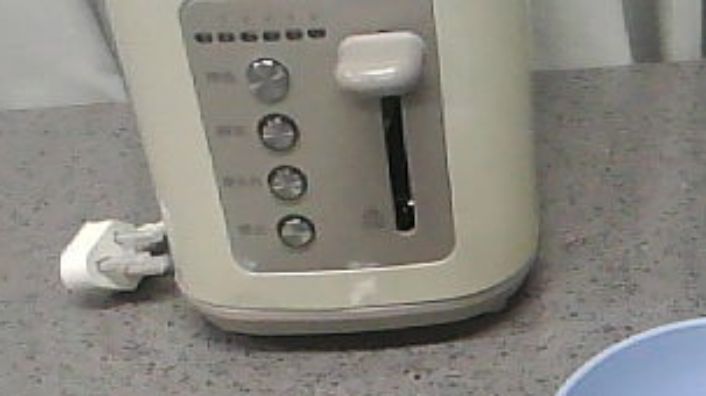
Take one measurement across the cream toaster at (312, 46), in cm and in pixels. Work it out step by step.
Real span ≈ 14.1 cm
Edges: (119, 60), (526, 31)
Span in the image = √((526 − 119)² + (60 − 31)²) = 408 px
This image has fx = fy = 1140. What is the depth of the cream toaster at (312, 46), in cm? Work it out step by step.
Distance = focal length × real span / span in the image = 1140 × 14.1 / 408 = 39.4 cm
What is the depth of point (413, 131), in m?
0.401
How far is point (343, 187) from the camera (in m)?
0.412
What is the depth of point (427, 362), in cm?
45.5
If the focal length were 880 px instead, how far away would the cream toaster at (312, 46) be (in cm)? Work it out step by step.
Distance = focal length × real span / span in the image = 880 × 14.1 / 408 = 30.4 cm
